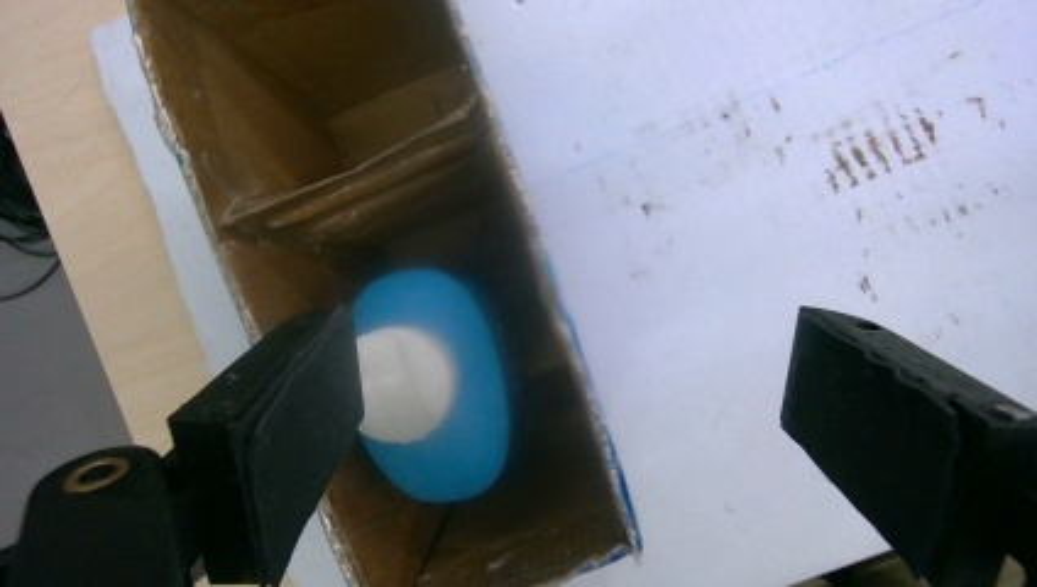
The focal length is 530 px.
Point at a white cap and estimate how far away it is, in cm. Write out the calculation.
Location: (409, 370)
Endpoints: (406, 328), (409, 441)
Span in pixels = √((409 - 406)² + (441 - 328)²) = 113 px
Physical span ≈ 3.2 cm
Depth = focal length × physical span / span in pixels = 530 × 3.2 / 113 = 15.0 cm
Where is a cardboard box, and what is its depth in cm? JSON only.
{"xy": [326, 103], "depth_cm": 32.0}
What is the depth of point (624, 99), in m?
0.335
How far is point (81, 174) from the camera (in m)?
0.371
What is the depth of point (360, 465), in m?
0.207
